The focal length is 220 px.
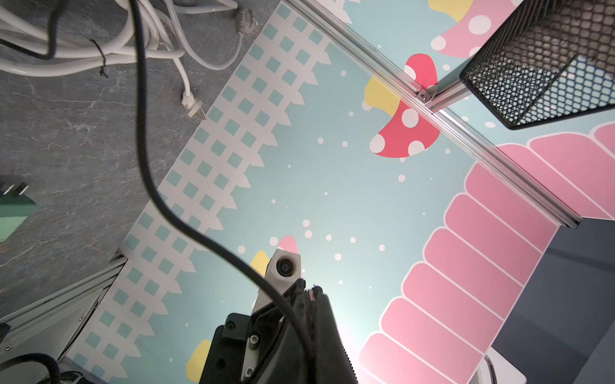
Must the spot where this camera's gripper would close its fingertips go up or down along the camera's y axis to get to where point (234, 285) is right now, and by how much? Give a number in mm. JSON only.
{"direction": "down", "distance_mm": 187}

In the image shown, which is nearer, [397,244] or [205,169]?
[205,169]

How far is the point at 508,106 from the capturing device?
22.1cm

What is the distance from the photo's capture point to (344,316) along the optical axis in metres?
0.561

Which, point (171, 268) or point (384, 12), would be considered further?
point (171, 268)

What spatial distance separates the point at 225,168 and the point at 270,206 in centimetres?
14.4

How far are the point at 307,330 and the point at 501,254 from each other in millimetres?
755

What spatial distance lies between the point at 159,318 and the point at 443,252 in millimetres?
752

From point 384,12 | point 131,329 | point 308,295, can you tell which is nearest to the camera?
point 308,295

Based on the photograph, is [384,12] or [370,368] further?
[370,368]

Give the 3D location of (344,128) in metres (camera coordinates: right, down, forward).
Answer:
(0.089, -0.143, 0.561)

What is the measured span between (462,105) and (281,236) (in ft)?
1.751

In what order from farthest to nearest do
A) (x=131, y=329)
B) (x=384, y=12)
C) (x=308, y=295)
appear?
(x=131, y=329)
(x=384, y=12)
(x=308, y=295)

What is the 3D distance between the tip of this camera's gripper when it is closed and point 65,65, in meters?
0.244

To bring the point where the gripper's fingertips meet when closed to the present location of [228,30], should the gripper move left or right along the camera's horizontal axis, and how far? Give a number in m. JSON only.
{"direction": "left", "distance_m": 0.146}

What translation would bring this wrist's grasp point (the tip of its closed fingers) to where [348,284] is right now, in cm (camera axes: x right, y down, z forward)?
(10.0, 18.8, 46.6)

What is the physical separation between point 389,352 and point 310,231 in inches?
14.54

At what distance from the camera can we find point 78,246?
0.357 metres

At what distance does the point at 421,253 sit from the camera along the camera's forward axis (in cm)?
57.6

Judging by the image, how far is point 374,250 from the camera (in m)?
0.566

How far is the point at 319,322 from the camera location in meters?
0.074

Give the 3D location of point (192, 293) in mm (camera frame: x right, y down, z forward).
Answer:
(-295, 252, 539)

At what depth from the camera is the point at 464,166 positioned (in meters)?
0.587

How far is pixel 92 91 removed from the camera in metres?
0.239

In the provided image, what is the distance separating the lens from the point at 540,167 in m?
0.525

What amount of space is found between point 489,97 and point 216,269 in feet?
1.979

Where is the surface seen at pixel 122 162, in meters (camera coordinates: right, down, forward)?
(-0.295, -0.036, 0.337)
